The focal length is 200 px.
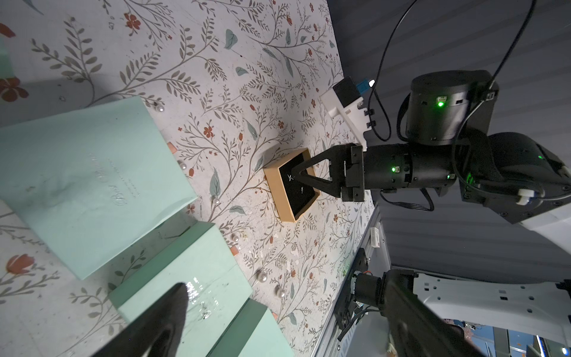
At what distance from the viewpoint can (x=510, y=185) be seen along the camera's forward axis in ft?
0.62

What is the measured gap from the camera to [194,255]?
0.18m

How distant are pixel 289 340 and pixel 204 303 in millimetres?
209

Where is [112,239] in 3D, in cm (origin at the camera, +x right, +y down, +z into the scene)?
(-12.2, 4.0, 14.1)

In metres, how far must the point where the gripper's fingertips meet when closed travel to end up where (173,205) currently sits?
0.13

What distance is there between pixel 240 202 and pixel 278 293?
0.504 ft

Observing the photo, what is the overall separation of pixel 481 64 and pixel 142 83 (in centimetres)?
64.1

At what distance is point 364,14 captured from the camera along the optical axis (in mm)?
523

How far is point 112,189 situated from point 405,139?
29.0 cm

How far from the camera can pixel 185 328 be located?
174mm

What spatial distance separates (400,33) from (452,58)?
0.433ft

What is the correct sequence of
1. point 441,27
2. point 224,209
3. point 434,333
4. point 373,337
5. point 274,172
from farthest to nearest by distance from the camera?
point 373,337 → point 441,27 → point 274,172 → point 224,209 → point 434,333

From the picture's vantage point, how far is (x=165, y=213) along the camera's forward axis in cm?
16.8

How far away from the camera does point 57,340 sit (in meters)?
0.14

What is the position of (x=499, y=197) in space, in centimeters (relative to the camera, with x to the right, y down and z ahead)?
(20.9, 1.8, 19.4)

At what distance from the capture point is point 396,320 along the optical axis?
0.278ft

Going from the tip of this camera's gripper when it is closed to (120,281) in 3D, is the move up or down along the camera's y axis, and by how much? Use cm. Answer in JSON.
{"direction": "down", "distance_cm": 3.2}

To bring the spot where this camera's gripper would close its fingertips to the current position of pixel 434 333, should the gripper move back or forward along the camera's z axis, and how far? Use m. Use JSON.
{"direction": "back", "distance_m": 0.031}

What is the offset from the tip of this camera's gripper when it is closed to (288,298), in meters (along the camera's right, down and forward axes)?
(0.005, 0.134, 0.233)

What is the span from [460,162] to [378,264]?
55.5 cm

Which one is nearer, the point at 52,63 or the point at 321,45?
the point at 52,63

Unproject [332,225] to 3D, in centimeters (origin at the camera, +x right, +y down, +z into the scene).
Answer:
(10.9, 10.0, 45.8)

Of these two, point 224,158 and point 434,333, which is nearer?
point 434,333

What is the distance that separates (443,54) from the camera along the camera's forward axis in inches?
18.51

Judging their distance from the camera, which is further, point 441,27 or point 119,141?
point 441,27

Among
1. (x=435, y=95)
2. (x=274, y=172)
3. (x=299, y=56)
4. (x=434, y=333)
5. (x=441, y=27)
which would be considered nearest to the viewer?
(x=434, y=333)

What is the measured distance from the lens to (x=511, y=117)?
0.45 m
